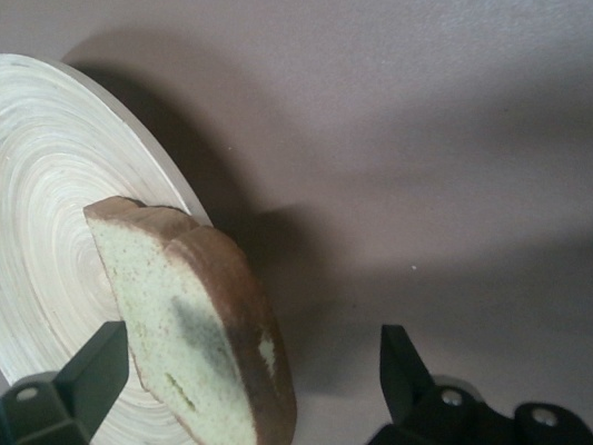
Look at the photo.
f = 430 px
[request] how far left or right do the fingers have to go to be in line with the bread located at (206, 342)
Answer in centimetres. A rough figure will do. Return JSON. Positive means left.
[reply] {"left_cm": 2}
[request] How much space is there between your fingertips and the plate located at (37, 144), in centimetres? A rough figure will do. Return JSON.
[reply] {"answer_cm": 20}
